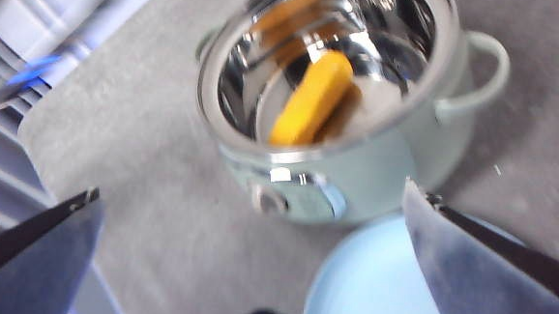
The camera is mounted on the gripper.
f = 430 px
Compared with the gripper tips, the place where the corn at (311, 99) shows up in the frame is higher.
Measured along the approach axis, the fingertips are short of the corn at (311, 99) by 27.9cm.
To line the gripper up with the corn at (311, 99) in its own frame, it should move 5.3cm to the right and 6.5cm down.
